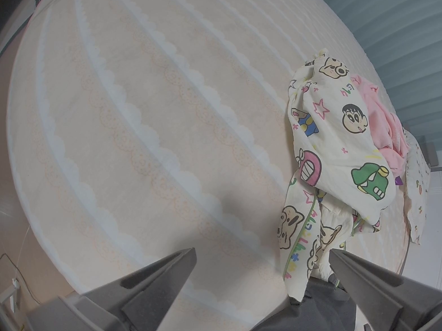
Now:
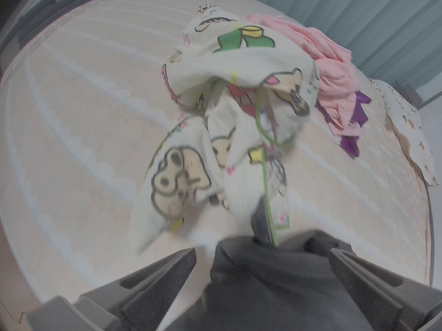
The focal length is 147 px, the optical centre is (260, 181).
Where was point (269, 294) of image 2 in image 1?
[316, 306]
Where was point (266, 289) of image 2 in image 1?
[316, 303]
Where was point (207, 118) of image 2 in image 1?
[324, 207]
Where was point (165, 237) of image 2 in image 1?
[272, 273]
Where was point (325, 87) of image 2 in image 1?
hidden
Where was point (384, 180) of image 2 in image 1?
[382, 237]
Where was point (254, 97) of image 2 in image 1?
[361, 219]
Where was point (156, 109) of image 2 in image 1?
[276, 168]
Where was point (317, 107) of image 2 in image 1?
hidden
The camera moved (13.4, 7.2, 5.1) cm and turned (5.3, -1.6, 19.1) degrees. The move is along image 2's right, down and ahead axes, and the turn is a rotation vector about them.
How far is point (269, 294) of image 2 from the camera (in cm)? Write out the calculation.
Match in image 1: (316, 306)
Lens distortion: too large to triangulate
Depth by eye ≈ 9.2 cm
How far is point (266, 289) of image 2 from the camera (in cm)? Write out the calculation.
Match in image 1: (316, 303)
Lens distortion: too large to triangulate
Depth by eye ≈ 9.3 cm
